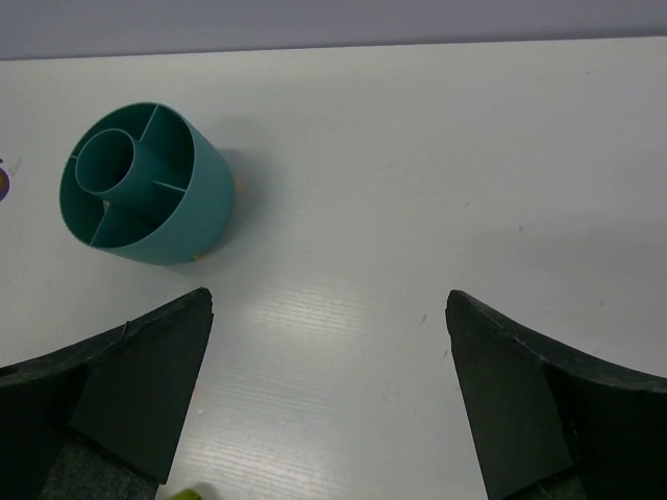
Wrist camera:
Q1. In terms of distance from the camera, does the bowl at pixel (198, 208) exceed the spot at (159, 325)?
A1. yes

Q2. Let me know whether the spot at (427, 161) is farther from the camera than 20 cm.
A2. yes

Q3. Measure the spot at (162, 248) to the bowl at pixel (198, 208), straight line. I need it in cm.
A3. 5.0 cm

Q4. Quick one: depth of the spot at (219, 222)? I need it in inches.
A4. 16.1 in

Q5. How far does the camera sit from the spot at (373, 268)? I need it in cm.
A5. 39.3 cm

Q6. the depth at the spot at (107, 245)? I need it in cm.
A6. 37.5 cm

